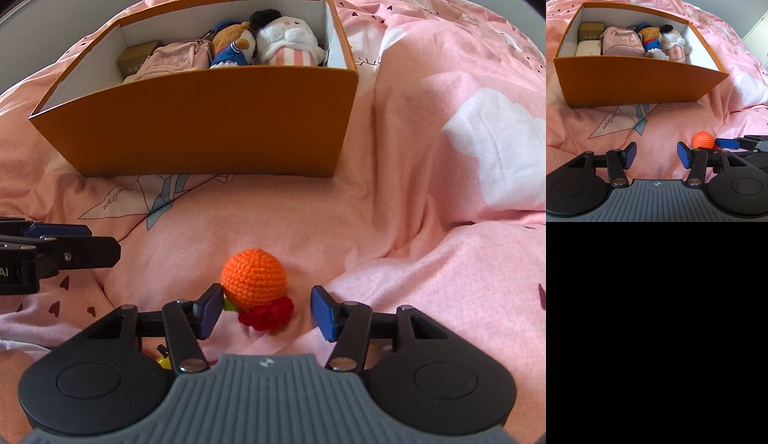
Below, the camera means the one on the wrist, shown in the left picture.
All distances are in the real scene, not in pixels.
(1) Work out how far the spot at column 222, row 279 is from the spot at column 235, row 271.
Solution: roughly 10 millimetres
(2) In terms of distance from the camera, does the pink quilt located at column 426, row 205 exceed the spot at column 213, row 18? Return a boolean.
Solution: False
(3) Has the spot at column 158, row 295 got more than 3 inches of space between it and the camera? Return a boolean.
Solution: True
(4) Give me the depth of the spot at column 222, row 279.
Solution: It's roughly 140 millimetres from the lens.
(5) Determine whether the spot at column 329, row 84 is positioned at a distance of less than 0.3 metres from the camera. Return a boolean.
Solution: True
